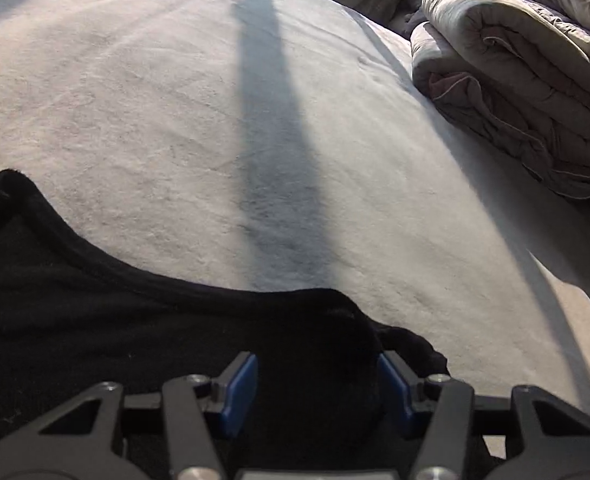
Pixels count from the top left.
* **the black garment at pixel 52,317 camera range:** 14.9 cm
* **farther item, the bed at pixel 225,89 vs the rolled quilt at pixel 518,100:** the rolled quilt
* **farthest of the surface at 588,366 and the surface at 300,61:** the surface at 300,61
* **measured depth of the surface at 514,134:** 67.7 cm
* **depth excess of the surface at 589,114 over the surface at 257,301:** 42.5 cm
